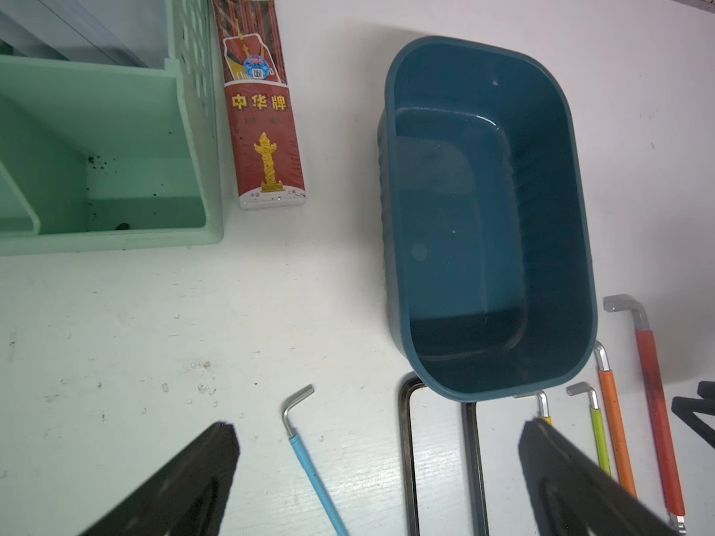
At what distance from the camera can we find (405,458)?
243 millimetres

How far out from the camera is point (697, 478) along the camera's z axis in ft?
1.03

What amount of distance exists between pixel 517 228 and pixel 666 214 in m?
0.24

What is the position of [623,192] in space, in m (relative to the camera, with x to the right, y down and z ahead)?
(0.318, -0.084, 0.334)

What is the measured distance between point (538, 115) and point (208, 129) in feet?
0.88

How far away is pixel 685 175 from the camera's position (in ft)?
1.19

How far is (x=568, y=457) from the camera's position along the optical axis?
72mm

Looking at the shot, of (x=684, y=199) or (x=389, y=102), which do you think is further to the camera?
(x=684, y=199)

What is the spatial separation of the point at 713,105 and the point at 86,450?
786 mm

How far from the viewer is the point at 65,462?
7.93 inches

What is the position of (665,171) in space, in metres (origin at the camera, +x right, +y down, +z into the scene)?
(0.397, -0.117, 0.356)

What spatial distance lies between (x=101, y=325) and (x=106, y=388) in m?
0.04

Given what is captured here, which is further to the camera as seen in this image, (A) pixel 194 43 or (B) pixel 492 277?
(B) pixel 492 277

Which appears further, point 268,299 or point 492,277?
point 492,277

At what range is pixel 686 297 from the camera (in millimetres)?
340

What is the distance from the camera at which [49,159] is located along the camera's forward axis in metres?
0.19

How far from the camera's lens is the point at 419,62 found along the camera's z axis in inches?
8.89
